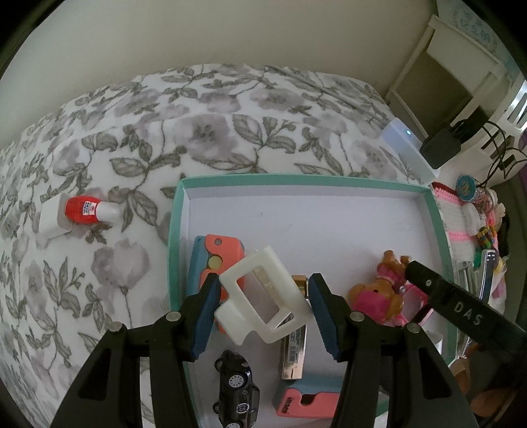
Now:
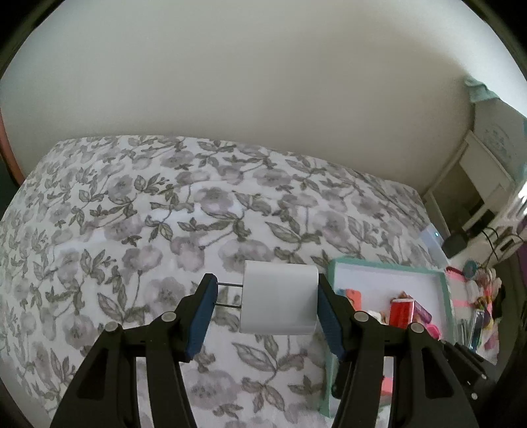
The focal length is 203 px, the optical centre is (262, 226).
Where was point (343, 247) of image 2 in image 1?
[222, 161]
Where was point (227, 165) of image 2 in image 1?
[93, 110]
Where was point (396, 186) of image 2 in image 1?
[335, 78]
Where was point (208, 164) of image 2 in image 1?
[75, 119]
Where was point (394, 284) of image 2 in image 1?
[333, 212]
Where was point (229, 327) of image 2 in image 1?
[72, 311]
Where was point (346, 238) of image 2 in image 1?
[231, 146]
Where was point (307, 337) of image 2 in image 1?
hidden
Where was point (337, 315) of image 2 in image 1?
on the gripper
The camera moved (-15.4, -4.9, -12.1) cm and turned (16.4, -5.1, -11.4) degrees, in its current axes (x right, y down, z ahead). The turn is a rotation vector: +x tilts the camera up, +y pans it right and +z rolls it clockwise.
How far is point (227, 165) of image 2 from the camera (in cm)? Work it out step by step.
Same point in image 1: (93, 110)
Lens distortion: too large to triangulate
Depth by eye ≈ 40.5 cm
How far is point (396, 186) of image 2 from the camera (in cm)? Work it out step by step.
Same point in image 1: (335, 78)
Lens distortion: too large to triangulate
Depth by eye ≈ 47.9 cm
